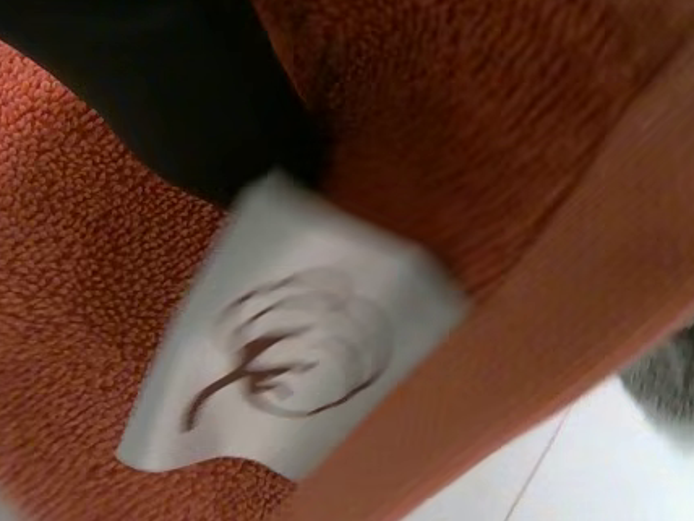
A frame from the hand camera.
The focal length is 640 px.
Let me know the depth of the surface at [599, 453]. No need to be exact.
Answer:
24 centimetres
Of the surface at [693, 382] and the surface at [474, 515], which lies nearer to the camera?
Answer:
the surface at [474, 515]
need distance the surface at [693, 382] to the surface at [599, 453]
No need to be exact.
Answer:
5 centimetres
